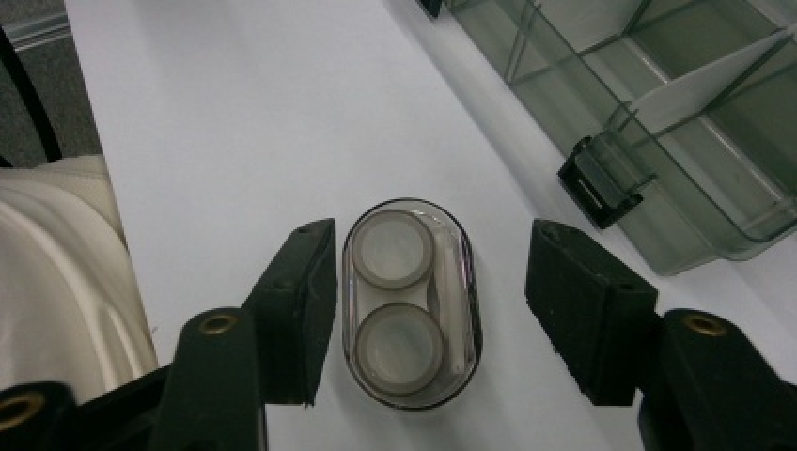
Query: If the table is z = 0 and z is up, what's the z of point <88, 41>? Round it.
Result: 0 cm
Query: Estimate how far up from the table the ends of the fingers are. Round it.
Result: 3 cm
